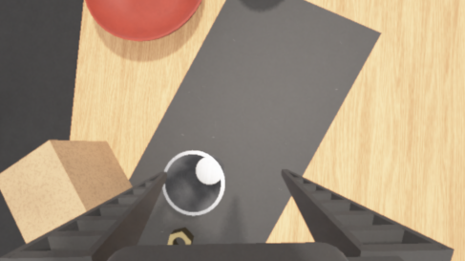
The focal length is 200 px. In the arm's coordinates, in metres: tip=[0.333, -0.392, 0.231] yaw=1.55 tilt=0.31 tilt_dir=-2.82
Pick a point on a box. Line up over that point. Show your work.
Box: at (60, 184)
Spot straight below the gripper: (234, 159)
Gap right in the picture ~ -0.188 m
Gap up in the picture ~ -0.018 m
Picture right, in the arm's axes = (cos(yaw), sin(yaw)) = (cos(1.55), sin(1.55)) = (0.021, 1.000)
Picture up, in the arm's axes = (-sin(yaw), cos(yaw)) = (-1.000, 0.021)
Move = gap right * picture right + gap up * picture up = -0.188 * (0.021, 1.000) + (-0.018) * (-1.000, 0.021) = (0.014, -0.188) m
Target = tip + move = (0.333, -0.392) + (0.014, -0.188) = (0.347, -0.580) m
Length of the move = sqrt(0.014**2 + (-0.188)**2) = 0.189 m
Lined up before the move (within 0.02 m)? 0.189 >= 0.02, so no
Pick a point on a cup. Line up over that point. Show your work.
Cup: at (194, 183)
Spot straight below the gripper: (234, 159)
Gap right in the picture ~ -0.054 m
Gap up in the picture ~ -0.030 m
Picture right, in the arm's axes = (cos(yaw), sin(yaw)) = (cos(1.55), sin(1.55)) = (0.021, 1.000)
Picture up, in the arm's axes = (-sin(yaw), cos(yaw)) = (-1.000, 0.021)
Move = gap right * picture right + gap up * picture up = -0.054 * (0.021, 1.000) + (-0.030) * (-1.000, 0.021) = (0.029, -0.055) m
Target = tip + move = (0.333, -0.392) + (0.029, -0.055) = (0.362, -0.447) m
Length of the move = sqrt(0.029**2 + (-0.055)**2) = 0.062 m
Lined up before the move (within 0.02 m)? 0.062 >= 0.02, so no
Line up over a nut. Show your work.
Nut: at (181, 233)
Spot straight below the gripper: (234, 159)
Gap right in the picture ~ -0.076 m
Gap up in the picture ~ -0.104 m
Picture right, in the arm's axes = (cos(yaw), sin(yaw)) = (cos(1.55), sin(1.55)) = (0.021, 1.000)
Picture up, in the arm's axes = (-sin(yaw), cos(yaw)) = (-1.000, 0.021)
Move = gap right * picture right + gap up * picture up = -0.076 * (0.021, 1.000) + (-0.104) * (-1.000, 0.021) = (0.102, -0.078) m
Target = tip + move = (0.333, -0.392) + (0.102, -0.078) = (0.435, -0.470) m
Length of the move = sqrt(0.102**2 + (-0.078)**2) = 0.128 m
Lined up before the move (within 0.02 m)? 0.128 >= 0.02, so no
